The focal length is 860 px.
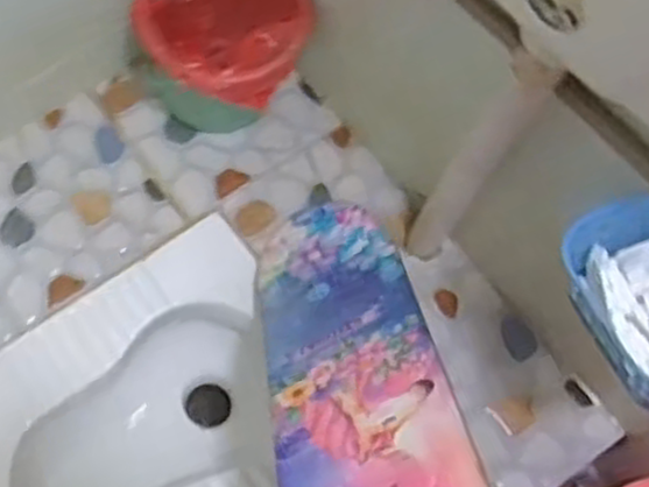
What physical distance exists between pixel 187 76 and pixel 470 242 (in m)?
0.464

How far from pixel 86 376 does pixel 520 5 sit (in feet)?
2.386

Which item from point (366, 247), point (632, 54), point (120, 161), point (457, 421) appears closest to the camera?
point (632, 54)

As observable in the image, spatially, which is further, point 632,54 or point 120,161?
point 120,161

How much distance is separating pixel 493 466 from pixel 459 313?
0.213 m

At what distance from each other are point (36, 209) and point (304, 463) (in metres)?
0.602

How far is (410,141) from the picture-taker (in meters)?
1.281

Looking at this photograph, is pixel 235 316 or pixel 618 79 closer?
pixel 618 79

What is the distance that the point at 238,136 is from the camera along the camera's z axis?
4.412 feet

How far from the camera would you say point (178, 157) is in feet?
4.296

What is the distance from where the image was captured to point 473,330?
128.8cm

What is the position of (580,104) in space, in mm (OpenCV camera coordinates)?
(244, -137, 944)

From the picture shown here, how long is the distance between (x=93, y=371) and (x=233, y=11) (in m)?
0.550

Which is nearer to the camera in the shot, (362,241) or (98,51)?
(362,241)

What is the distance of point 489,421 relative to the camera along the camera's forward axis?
1.242 metres

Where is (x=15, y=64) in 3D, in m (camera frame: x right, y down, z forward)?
(-0.471, -0.277, 1.263)

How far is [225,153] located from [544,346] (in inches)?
20.99

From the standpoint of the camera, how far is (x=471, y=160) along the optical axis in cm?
121.0

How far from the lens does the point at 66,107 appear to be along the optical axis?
1.306 metres

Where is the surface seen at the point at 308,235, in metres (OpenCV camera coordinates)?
(-0.028, -0.010, 1.248)

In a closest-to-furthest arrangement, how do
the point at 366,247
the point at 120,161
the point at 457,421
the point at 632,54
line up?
1. the point at 632,54
2. the point at 457,421
3. the point at 366,247
4. the point at 120,161

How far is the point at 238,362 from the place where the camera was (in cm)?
136.7

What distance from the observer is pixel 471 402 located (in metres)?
1.259
